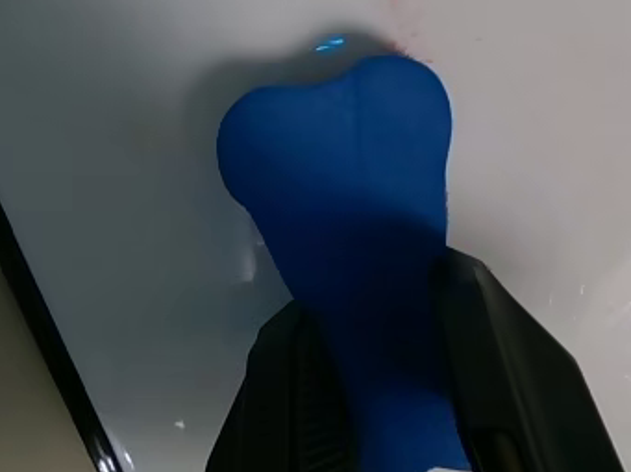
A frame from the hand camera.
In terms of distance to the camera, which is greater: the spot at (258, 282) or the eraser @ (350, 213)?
The spot at (258, 282) lies farther out.
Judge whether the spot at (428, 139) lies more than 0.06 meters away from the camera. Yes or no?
yes
